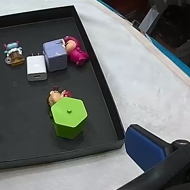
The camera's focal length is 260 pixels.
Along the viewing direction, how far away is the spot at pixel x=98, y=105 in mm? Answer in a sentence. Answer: I'd estimate 478 millimeters.
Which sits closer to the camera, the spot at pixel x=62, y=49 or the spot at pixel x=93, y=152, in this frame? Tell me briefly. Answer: The spot at pixel x=93, y=152, by the look of it.
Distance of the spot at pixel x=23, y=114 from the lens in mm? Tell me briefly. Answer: Close to 449 millimeters.
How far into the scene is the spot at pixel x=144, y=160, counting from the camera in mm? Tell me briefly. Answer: Close to 116 millimeters.
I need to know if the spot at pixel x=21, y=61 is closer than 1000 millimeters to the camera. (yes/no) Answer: Yes
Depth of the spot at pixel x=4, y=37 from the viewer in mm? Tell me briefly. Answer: 557 millimeters or so.
